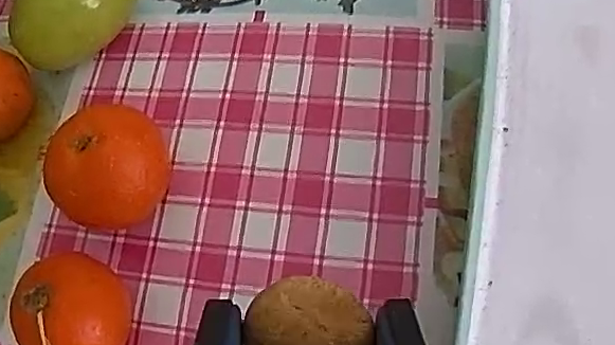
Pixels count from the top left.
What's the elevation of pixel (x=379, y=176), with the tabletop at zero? ~0cm.
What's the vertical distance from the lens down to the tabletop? ~18cm.
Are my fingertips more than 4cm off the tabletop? Yep.
